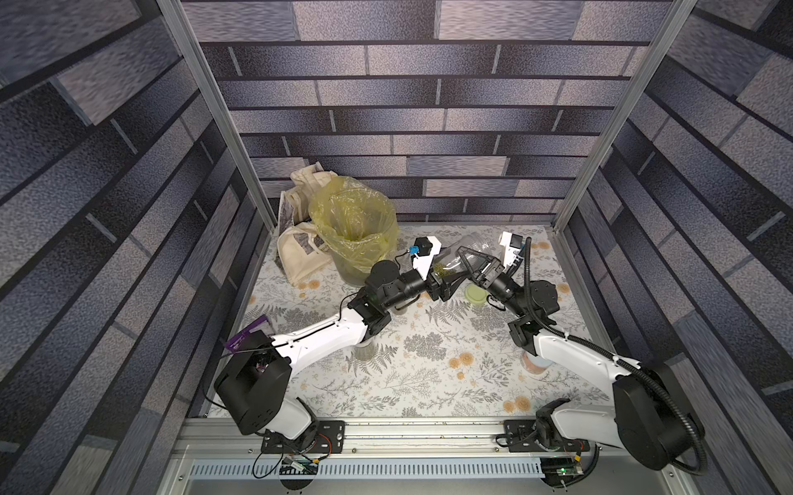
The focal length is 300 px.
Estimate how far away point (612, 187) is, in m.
0.962
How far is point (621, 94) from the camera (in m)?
0.874
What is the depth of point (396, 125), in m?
0.958
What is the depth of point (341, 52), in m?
0.800
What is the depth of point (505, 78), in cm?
85.9
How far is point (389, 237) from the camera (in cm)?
89.3
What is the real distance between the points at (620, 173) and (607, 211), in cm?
12.5
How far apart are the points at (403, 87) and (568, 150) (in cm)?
60.3
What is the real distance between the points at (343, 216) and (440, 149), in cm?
40.4
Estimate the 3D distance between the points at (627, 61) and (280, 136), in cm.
103.5
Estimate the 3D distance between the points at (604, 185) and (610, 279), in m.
0.314
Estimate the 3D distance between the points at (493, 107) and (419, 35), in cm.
30.1
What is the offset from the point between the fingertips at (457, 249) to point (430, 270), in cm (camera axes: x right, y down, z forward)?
-6.5, 4.7, -3.4
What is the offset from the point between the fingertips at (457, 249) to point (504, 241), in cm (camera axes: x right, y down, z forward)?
10.1, -1.7, -2.7
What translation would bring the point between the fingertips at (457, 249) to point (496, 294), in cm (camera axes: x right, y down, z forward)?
8.3, 10.2, -2.6
